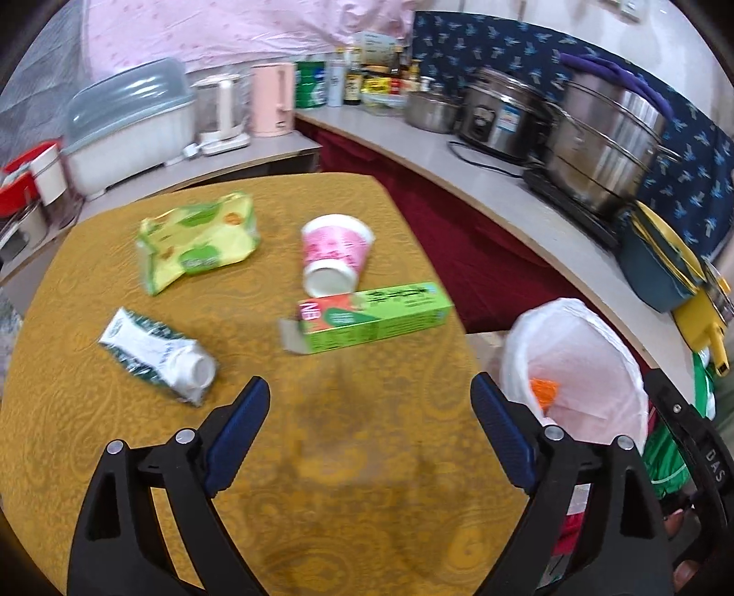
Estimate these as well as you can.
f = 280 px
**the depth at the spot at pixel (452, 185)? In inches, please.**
Approx. 19.0 inches.

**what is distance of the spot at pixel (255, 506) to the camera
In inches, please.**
Approx. 6.2 inches.

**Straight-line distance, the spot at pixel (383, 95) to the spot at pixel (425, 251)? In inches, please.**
Approx. 23.8 inches.

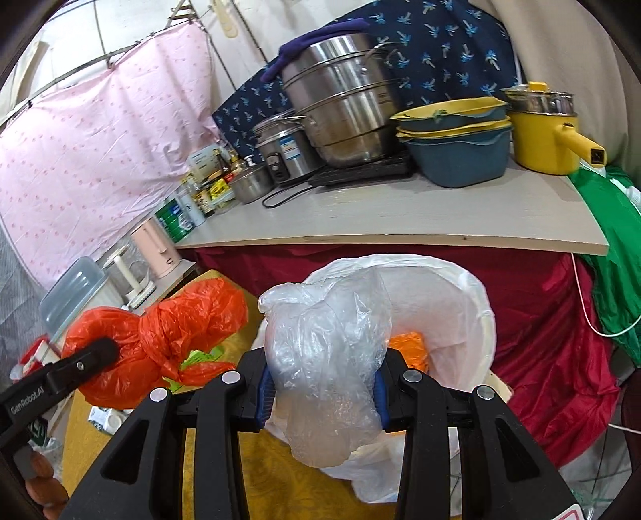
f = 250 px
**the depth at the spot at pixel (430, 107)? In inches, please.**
Approx. 16.8 inches.

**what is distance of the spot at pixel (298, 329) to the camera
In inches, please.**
Approx. 3.6 inches.

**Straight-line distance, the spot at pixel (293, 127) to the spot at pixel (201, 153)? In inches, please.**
Approx. 29.1 inches.

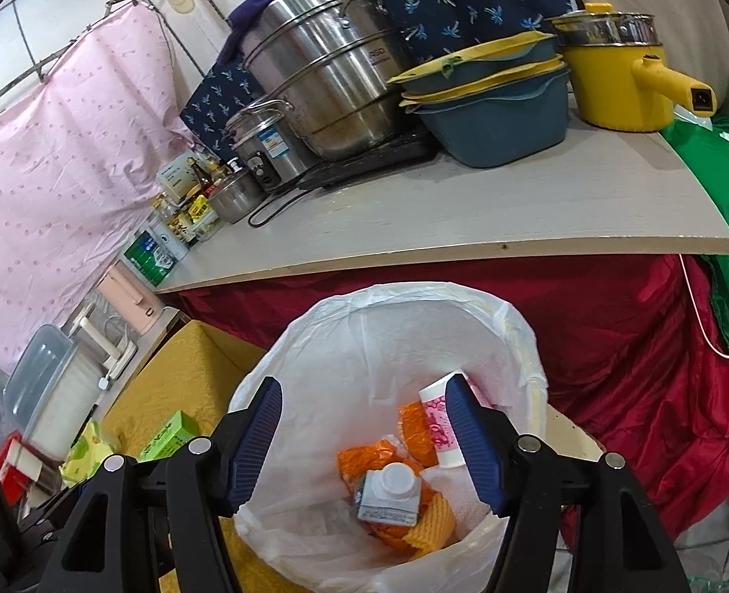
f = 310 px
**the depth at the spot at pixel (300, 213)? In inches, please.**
Approx. 22.3 inches.

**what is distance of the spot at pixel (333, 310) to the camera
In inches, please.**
Approx. 11.7 inches.

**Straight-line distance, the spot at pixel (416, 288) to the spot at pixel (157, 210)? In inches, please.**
Approx. 49.8 inches.

